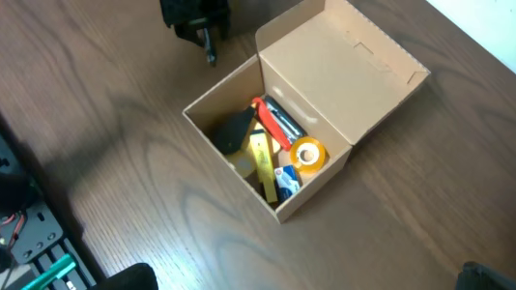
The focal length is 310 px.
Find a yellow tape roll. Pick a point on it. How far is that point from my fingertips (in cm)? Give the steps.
Where the fingertips would meet: pixel (300, 287), depth ~ 9.5 cm
Yellow tape roll: pixel (307, 153), depth ~ 50.1 cm
Ahead = object depth - fingertip depth = 50.1 - 9.5 = 40.6 cm
Right of the fingertips ~ 1.0 cm
Down from the fingertips ~ -6.5 cm
Total distance = sqrt(ahead**2 + right**2 + down**2) = sqrt(40.6**2 + 1.0**2 + (-6.5)**2) = 41.1 cm
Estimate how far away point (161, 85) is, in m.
0.546
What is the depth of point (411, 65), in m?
0.424
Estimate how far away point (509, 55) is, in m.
0.549
